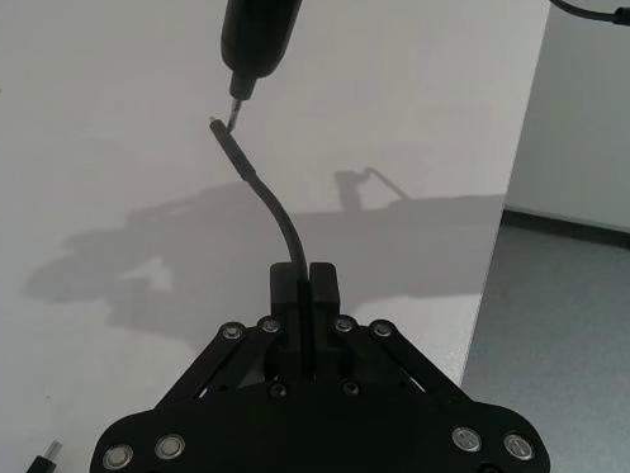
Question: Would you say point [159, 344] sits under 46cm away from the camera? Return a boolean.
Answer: true

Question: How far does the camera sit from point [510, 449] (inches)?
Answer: 3.9in

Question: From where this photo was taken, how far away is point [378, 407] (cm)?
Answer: 10.7cm

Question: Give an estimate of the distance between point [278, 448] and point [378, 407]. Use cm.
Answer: 2.3cm

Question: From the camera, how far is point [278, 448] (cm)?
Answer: 9.8cm

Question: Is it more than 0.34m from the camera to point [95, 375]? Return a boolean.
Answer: false

